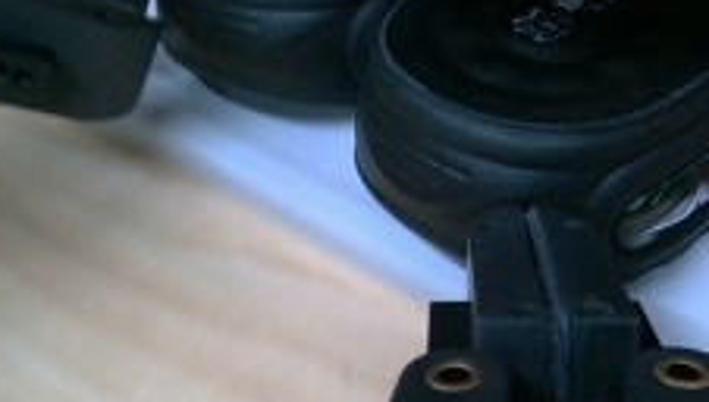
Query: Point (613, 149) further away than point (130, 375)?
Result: No.
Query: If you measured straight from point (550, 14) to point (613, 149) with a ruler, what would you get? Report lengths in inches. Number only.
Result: 1.0
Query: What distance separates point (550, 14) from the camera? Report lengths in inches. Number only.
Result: 4.5
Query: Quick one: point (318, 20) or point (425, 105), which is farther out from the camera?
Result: point (318, 20)
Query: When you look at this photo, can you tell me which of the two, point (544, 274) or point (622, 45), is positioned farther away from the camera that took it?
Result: point (622, 45)
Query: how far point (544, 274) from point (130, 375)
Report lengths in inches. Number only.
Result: 3.9
